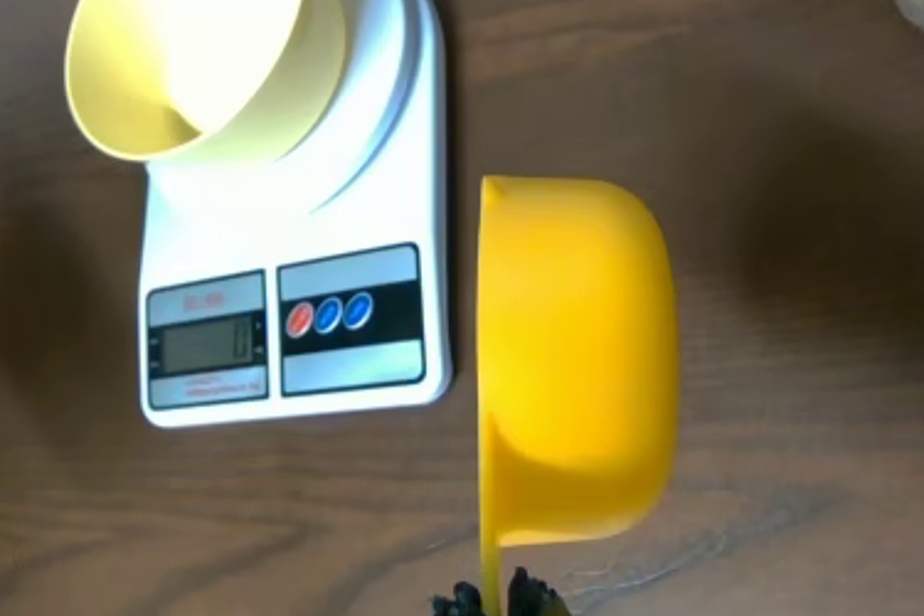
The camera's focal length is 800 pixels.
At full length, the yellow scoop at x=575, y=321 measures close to 4.9 centimeters.
